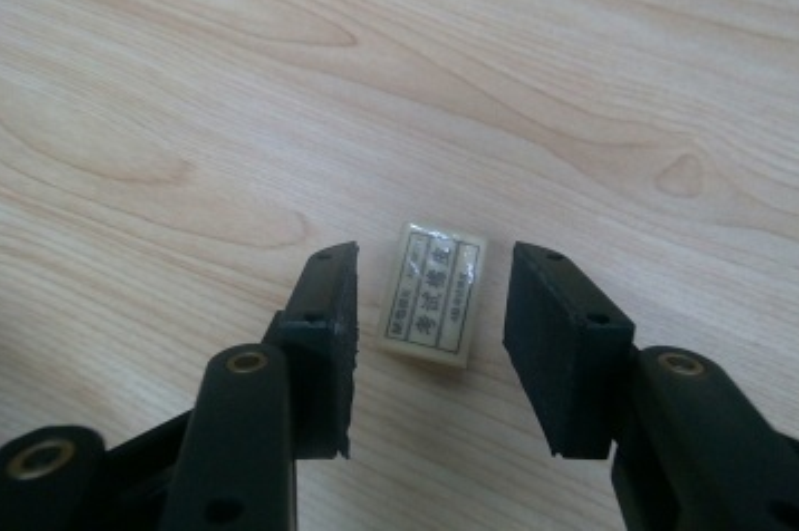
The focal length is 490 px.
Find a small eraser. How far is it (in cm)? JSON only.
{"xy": [429, 300], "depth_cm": 11.7}
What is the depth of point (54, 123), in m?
0.151
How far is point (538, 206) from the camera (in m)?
0.135
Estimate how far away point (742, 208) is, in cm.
13.2
